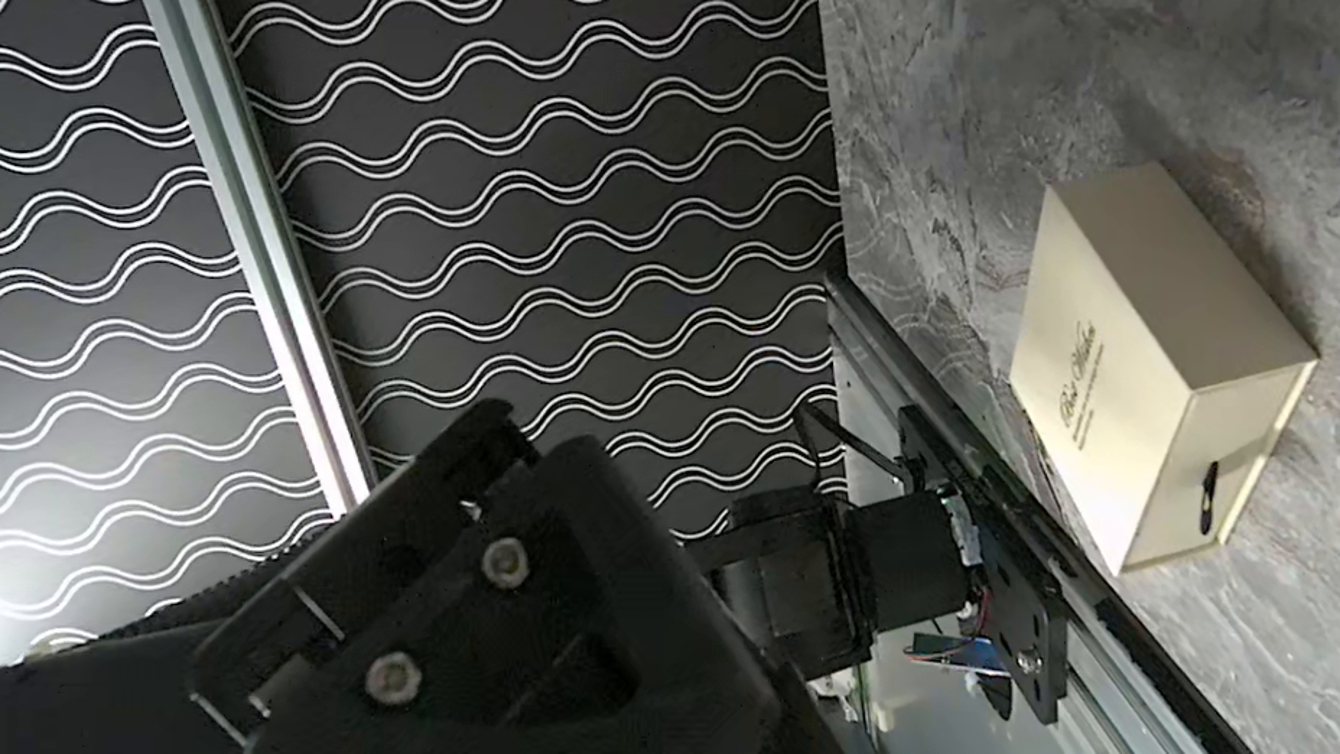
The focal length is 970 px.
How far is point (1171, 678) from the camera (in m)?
0.360
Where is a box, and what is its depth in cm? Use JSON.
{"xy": [1161, 367], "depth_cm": 24.1}
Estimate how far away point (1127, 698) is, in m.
0.382
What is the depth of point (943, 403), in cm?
56.1
